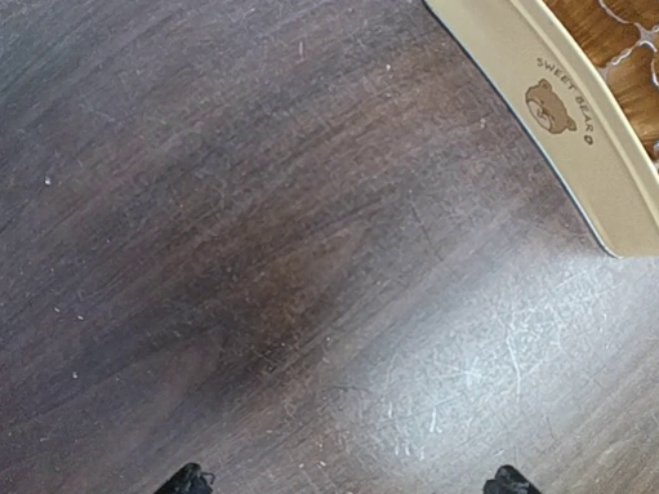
Along the camera's viewing axis, the spot at pixel x=566, y=25 is 17.2 cm out.
The camera is separated from the spot at pixel x=363, y=182 by 17.9 cm.
The camera sees the spot at pixel x=212, y=169 at a depth of 17.3 cm.
The camera is separated from the spot at pixel x=542, y=307 by 18.4 cm.
